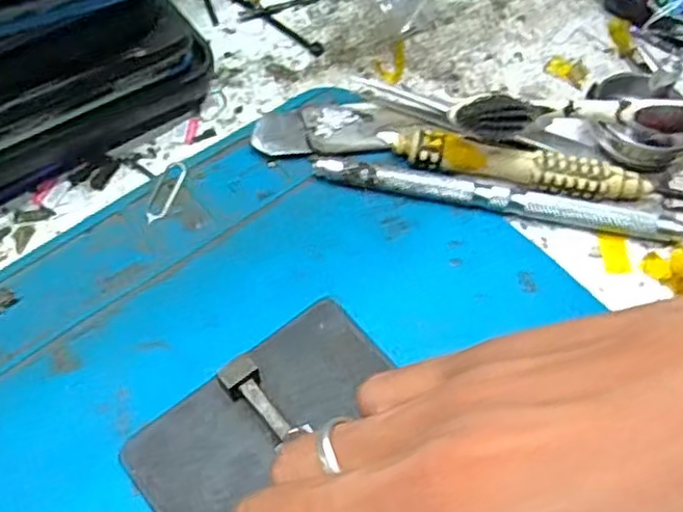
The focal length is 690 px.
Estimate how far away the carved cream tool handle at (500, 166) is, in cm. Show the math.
Opposite edges: (380, 137), (655, 189)
Actual span ≈ 10.2 cm
Apparent span = √((655 − 380)² + (189 − 137)²) = 280 px
Depth = focal length × actual span / apparent span = 690 × 10.2 / 280 = 25.1 cm
